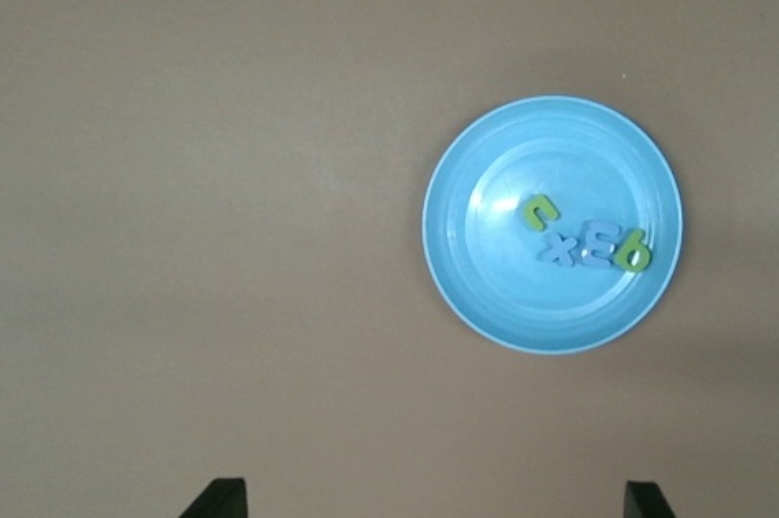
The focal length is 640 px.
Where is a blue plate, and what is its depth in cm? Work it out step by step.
Pixel: (553, 215)
Opposite edges: (423, 225), (682, 225)
Apparent size = 682 - 423 = 259 px
True size ≈ 20.0 cm
Depth = focal length × true size / apparent size = 640 × 20.0 / 259 = 49.4 cm
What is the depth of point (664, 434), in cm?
52.6
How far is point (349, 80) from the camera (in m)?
0.53
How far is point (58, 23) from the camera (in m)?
0.55
